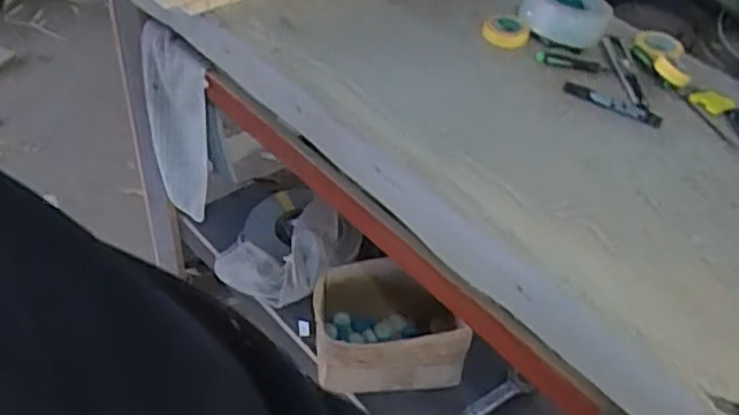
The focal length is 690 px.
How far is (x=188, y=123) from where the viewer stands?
4.242ft

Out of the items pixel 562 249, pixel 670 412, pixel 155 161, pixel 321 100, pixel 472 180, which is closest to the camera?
pixel 670 412

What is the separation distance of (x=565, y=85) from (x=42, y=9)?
1865 mm

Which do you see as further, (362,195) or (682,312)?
(362,195)

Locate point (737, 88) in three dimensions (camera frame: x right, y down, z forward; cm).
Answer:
(47.8, -15.5, 88.8)

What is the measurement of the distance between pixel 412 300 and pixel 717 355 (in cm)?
72.0

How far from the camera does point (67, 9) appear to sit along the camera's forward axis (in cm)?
214.0

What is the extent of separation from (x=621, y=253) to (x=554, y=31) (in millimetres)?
365

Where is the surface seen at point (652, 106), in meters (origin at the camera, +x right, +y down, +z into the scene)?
(0.358, -0.128, 0.867)

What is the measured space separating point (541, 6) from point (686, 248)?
0.44m

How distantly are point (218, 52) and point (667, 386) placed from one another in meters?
0.72

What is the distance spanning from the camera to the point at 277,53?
3.131 feet

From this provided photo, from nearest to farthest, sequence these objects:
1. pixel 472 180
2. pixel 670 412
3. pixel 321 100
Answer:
pixel 670 412 → pixel 472 180 → pixel 321 100

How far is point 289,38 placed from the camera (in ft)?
3.10

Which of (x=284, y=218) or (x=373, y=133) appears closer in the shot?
(x=373, y=133)

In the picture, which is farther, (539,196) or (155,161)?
(155,161)

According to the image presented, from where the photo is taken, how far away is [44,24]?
220.7cm

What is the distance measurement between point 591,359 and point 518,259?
0.12 m

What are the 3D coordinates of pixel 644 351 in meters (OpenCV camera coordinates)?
(0.261, 0.136, 0.647)

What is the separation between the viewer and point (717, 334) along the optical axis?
0.64 meters

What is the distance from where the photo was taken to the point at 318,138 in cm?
91.3

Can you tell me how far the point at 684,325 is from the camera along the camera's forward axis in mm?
650

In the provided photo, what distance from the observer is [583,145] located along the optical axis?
84.4cm
